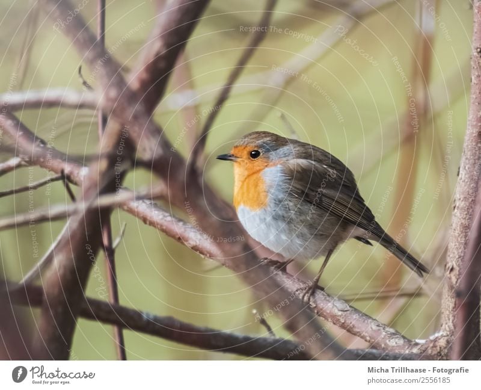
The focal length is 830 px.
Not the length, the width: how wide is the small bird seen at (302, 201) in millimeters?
Roughly 68 millimeters
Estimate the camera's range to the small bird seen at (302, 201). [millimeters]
Roughly 456 millimeters
